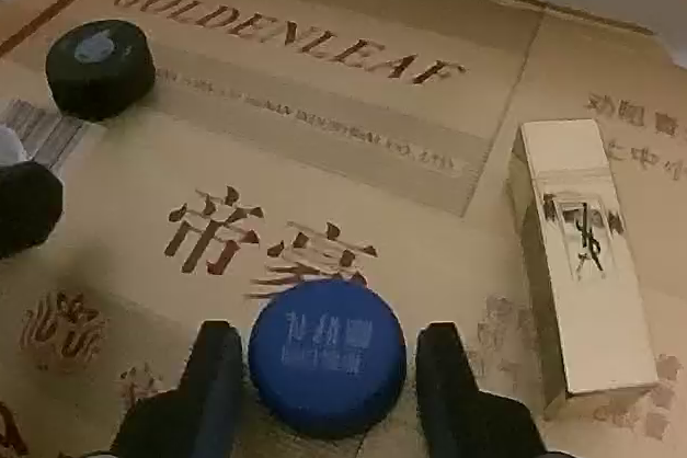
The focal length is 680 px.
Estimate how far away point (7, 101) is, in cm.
18.2
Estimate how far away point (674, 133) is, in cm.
16.2
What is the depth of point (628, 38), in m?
0.184
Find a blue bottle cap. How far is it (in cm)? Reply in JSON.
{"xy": [324, 347], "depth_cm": 12.0}
